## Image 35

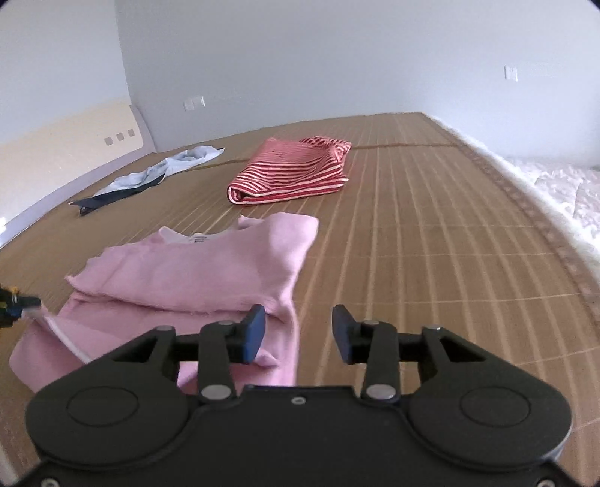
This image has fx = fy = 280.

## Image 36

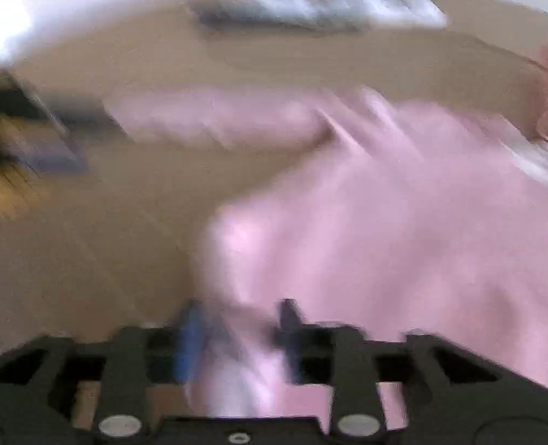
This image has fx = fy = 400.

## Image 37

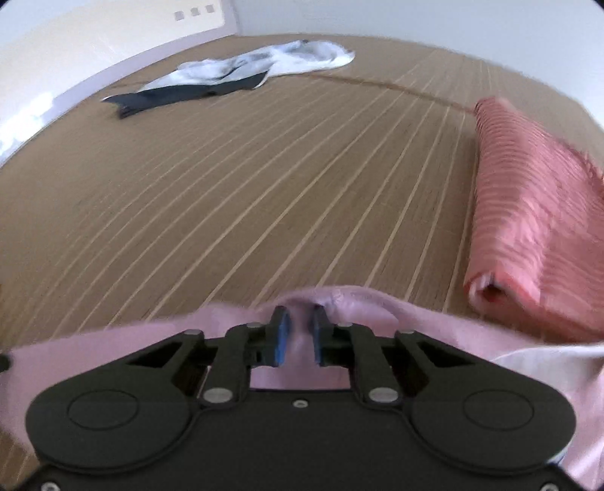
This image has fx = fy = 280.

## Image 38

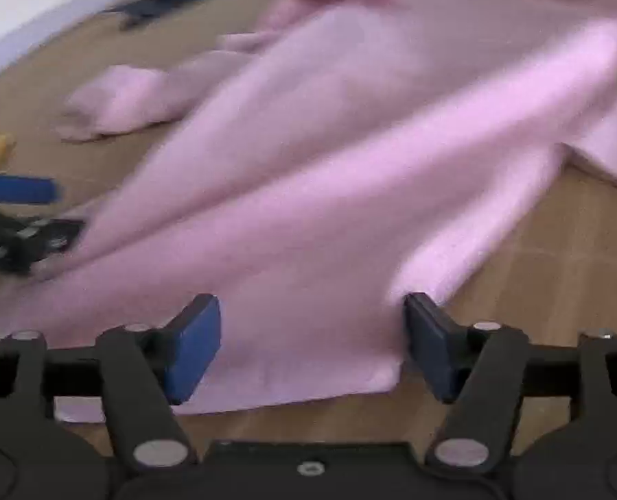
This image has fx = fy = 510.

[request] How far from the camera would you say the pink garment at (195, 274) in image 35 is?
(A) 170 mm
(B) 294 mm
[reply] B
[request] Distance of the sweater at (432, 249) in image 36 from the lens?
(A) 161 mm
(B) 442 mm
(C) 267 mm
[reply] C
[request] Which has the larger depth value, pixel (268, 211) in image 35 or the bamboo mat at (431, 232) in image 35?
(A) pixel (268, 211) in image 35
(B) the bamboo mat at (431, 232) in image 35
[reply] A
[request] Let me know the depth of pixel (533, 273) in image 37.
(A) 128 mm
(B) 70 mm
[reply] A
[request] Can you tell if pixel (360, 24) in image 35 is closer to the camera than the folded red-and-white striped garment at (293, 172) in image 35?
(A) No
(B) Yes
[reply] A
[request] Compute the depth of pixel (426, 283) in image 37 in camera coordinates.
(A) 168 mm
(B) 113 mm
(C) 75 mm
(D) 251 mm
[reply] A
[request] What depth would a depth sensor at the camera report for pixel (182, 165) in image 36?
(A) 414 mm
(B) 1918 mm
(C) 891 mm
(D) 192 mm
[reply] A
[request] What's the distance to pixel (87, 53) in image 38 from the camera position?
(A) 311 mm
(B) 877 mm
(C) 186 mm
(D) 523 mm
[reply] B
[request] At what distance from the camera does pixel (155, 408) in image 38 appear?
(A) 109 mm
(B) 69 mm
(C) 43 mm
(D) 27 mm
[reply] B
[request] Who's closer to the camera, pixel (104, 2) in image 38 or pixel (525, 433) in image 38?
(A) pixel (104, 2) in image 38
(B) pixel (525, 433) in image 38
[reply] B
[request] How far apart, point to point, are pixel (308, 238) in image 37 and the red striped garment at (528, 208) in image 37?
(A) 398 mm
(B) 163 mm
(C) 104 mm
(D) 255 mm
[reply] B
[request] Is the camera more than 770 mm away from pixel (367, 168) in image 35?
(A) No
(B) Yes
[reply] A
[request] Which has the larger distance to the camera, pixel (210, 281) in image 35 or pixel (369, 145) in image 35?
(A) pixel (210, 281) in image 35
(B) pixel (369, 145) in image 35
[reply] B
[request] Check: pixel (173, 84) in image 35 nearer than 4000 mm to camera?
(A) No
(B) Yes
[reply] B
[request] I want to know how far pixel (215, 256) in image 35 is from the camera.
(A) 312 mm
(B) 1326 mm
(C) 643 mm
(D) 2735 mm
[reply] A
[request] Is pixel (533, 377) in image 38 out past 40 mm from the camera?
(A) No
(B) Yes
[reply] B
